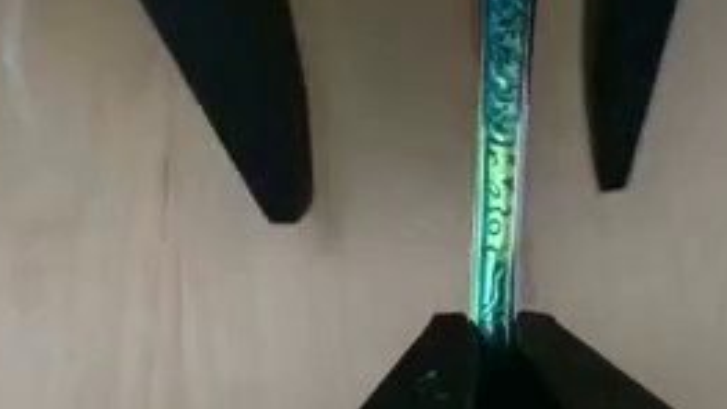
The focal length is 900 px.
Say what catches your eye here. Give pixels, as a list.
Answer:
- slim fork [496, 150]

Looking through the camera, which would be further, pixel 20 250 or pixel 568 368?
pixel 20 250

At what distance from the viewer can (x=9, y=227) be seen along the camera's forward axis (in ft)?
0.465

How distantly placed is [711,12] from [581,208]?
0.119 ft

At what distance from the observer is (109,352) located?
135 mm

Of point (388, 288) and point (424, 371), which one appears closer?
point (424, 371)

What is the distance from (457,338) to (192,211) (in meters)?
0.056

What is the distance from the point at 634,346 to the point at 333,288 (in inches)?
1.73

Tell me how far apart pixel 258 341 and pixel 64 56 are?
0.186ft

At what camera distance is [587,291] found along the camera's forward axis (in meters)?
0.127

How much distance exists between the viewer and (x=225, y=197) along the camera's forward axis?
138mm

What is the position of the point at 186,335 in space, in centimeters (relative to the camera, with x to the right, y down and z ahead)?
(-2.6, 1.9, 13.4)

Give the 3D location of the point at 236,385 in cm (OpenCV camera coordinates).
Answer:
(-1.8, 2.6, 13.1)

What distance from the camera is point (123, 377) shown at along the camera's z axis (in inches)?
5.27

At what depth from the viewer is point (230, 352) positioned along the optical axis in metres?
0.132

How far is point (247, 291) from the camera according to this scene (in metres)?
0.134

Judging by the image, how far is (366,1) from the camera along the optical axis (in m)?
0.141

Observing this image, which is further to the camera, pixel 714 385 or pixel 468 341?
pixel 714 385
